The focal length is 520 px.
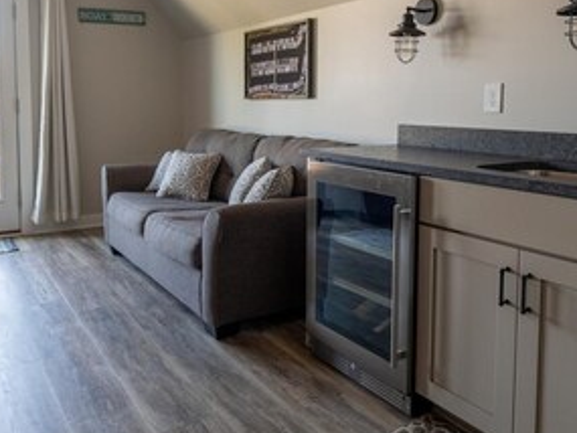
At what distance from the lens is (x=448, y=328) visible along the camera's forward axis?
182 cm

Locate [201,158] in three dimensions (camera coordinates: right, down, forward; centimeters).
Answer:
(-61, -43, 366)

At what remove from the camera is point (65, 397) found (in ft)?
7.05

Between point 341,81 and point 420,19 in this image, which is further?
point 341,81

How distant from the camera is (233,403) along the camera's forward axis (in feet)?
6.91

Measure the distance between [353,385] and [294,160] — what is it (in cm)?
131

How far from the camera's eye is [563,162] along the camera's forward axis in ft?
6.36

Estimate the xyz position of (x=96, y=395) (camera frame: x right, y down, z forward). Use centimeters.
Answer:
(-75, 67, 217)

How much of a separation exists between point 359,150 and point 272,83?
1564mm

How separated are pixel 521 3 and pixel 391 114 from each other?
0.88 metres

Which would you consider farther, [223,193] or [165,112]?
[165,112]

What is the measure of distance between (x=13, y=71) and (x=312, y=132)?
264 centimetres

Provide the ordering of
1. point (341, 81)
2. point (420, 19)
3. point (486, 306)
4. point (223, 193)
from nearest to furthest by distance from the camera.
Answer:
point (486, 306)
point (420, 19)
point (341, 81)
point (223, 193)

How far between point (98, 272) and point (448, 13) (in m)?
2.71

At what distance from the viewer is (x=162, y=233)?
2.88 m

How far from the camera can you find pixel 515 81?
211 cm

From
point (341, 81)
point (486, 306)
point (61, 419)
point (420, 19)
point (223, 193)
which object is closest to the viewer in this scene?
point (486, 306)

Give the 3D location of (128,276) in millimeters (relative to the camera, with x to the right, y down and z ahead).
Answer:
(-1037, 357, 3506)

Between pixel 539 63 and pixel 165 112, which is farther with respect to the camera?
pixel 165 112

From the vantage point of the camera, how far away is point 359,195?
82.7 inches

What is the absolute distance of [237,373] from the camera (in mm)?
2327

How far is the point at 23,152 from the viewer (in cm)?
439

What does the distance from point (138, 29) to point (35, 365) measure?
3.31 meters
